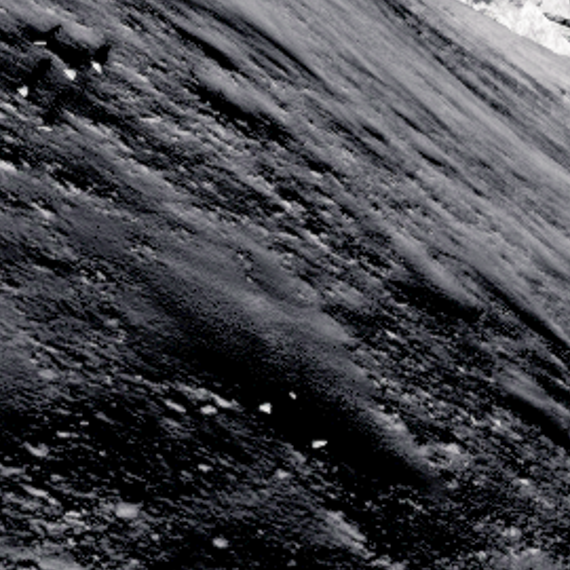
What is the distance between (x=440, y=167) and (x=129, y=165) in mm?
5724

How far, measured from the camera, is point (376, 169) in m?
6.57

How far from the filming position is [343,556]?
233 centimetres

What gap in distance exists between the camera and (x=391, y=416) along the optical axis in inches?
128

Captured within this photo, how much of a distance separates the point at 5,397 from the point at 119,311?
0.65m

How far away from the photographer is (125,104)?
4.20m

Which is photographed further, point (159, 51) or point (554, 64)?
point (554, 64)

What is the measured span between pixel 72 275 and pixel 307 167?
3056mm

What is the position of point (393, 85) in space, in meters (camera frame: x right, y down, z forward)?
(1.79, -3.27, 10.57)

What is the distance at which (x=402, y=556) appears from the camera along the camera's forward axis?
2507 millimetres

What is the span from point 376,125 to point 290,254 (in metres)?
4.40

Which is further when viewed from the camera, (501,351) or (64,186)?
(501,351)

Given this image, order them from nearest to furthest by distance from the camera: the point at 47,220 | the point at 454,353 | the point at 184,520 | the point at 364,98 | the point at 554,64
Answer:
the point at 184,520
the point at 47,220
the point at 454,353
the point at 364,98
the point at 554,64

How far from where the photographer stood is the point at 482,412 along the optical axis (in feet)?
13.1

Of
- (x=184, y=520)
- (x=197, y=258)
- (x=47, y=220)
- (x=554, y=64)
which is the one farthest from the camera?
(x=554, y=64)

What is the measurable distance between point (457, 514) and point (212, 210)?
201 cm

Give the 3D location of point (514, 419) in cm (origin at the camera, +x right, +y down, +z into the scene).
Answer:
(148, 84, 424)

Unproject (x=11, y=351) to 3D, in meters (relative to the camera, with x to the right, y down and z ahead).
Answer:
(-0.76, 0.17, 2.16)

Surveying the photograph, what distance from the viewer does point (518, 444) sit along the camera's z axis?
156 inches

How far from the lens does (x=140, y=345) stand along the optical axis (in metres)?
2.54

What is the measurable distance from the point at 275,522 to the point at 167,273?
3.93 feet

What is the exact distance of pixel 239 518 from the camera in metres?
2.18

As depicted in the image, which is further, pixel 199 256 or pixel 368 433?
pixel 199 256
